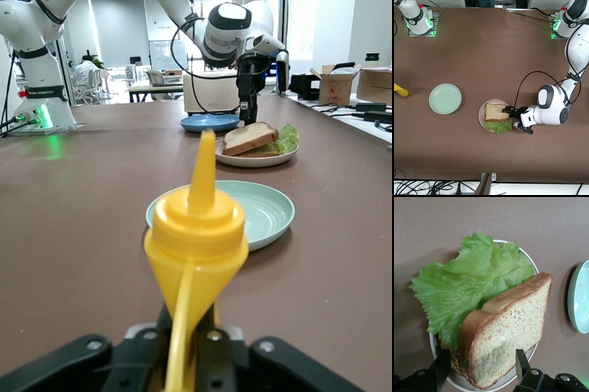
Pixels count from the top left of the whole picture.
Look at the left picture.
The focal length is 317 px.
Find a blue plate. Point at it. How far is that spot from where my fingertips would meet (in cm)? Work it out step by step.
Where the fingertips would meet: pixel (192, 312), depth ≈ 16.4 cm
Blue plate: pixel (209, 122), depth ≈ 105.8 cm
Ahead = object depth - fingertip depth = 105.8 - 16.4 = 89.4 cm
Right of the fingertips ≈ 0.0 cm
Down from the fingertips ≈ -30.9 cm
Total distance = √(ahead² + right² + down²) = √(89.4² + 0.0² + (-30.9)²) = 94.6 cm
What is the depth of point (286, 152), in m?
0.671
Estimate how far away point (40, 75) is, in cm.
105.4
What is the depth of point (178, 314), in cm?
11.3
